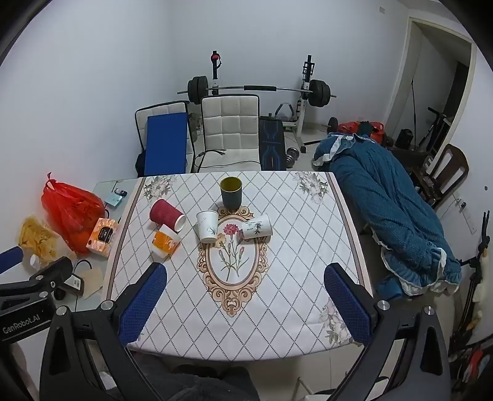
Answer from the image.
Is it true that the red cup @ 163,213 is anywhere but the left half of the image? no
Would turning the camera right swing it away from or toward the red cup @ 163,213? away from
